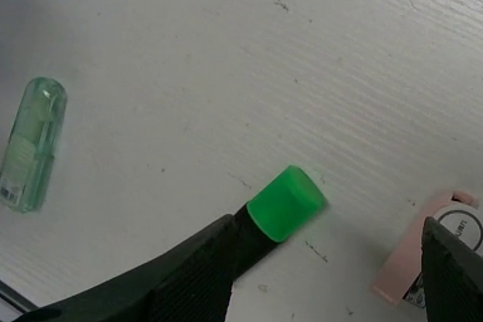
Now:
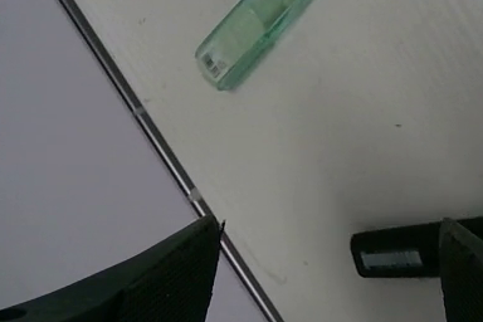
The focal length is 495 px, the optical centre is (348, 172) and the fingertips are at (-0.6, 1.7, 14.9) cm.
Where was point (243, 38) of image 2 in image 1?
[23, 161]
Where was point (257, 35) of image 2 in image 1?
[32, 154]
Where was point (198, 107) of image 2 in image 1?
[19, 239]
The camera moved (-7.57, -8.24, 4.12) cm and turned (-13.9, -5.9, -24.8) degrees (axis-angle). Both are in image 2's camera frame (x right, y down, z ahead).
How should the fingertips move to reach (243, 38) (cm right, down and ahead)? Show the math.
Match in image 1: (23, 161)
Lens distortion: small
Without the rotation = (23, 161) rotated by (13.9, 5.9, 24.8) degrees = (131, -83)
Shift in y = -83 − 38 = -121 px
Pixels from centre = -83 − 172 = -255 px
Depth = (focal length × move down − pixels from centre × move ahead) / shift = (495 × (-8.24) − (-255) × 4.12) / (-121) = (-4078.8 − (-1050.6)) / (-121) = -3028.2 / (-121) = 25.0 cm
Right of the camera = (x − centre x) × depth / focal length = (243 − 348) × 25.0 / 495 = -5.3 cm
Down from the camera = (y − centre y) × depth / focal length = (38 − 172) × 25.0 / 495 = -6.8 cm
Offset = (right, down, depth) − fingertips = (-5.3, -6.8, 25.0) − (-0.6, 1.7, 14.9) = (-4.7, -8.5, 10.1) cm
Between the fingers? no
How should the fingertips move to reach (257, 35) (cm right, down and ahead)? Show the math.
Match in image 1: (32, 154)
Lens distortion: small
Without the rotation = (32, 154) rotated by (13.9, 5.9, 24.8) degrees = (141, -86)
Shift in y = -86 − 35 = -121 px
Pixels from centre = -86 − 172 = -258 px
Depth = (focal length × move down − pixels from centre × move ahead) / shift = (495 × (-8.24) − (-258) × 4.12) / (-121) = (-4078.8 − (-1062.96)) / (-121) = -3015.84 / (-121) = 24.9 cm
Right of the camera = (x − centre x) × depth / focal length = (257 − 348) × 24.9 / 495 = -4.6 cm
Down from the camera = (y − centre y) × depth / focal length = (35 − 172) × 24.9 / 495 = -6.9 cm
Offset = (right, down, depth) − fingertips = (-4.6, -6.9, 24.9) − (-0.6, 1.7, 14.9) = (-4.0, -8.6, 10.0) cm
Between the fingers? no
